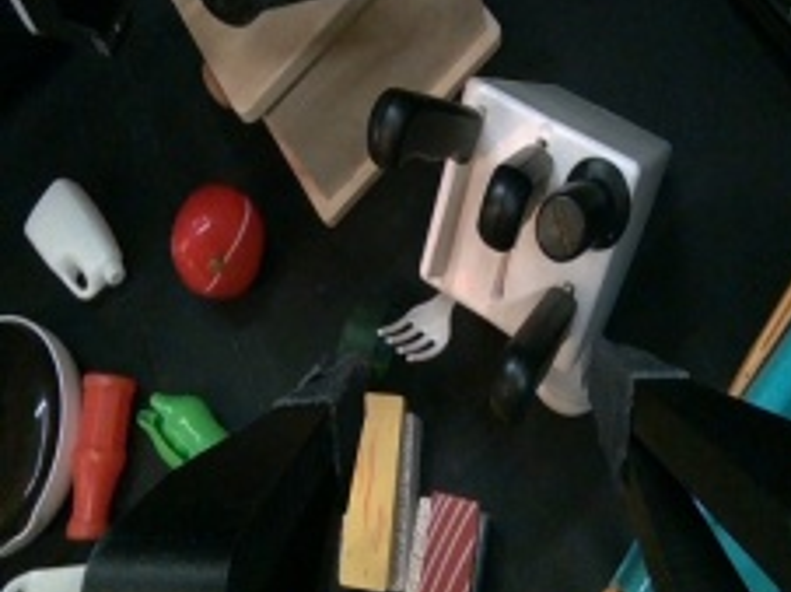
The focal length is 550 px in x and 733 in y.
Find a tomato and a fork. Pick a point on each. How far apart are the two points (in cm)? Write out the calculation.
Tomato: pixel (218, 232), depth ~ 31.9 cm
Fork: pixel (425, 331), depth ~ 30.4 cm
Offset across the image ~ 12.8 cm
Depth offset = 31.9 - 30.4 = 1.5 cm
Distance = sqrt(offset across the image**2 + depth offset**2) = sqrt(12.8**2 + 1.5**2) = 12.9 cm
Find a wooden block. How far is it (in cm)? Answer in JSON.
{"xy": [369, 523], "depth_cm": 27.6}
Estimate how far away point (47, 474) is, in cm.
32.2
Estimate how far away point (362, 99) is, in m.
0.306
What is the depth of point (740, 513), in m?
0.082
